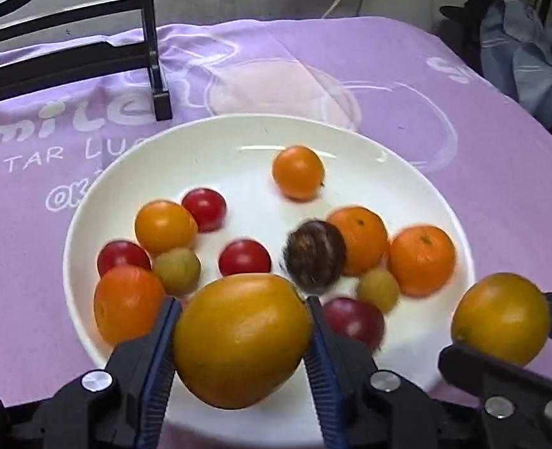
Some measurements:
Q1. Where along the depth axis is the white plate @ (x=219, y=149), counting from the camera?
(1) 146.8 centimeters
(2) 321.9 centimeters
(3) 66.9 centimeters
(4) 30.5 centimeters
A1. (4)

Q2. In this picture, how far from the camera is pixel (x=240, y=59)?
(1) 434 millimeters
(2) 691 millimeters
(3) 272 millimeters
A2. (1)

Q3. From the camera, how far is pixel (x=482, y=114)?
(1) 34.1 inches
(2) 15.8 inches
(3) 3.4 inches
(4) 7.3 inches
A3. (2)

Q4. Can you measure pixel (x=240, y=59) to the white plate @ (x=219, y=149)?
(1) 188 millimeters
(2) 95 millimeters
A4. (1)

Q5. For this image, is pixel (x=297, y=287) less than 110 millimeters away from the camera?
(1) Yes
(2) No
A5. (2)

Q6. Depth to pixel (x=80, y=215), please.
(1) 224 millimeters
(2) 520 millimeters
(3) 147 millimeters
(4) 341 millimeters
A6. (1)

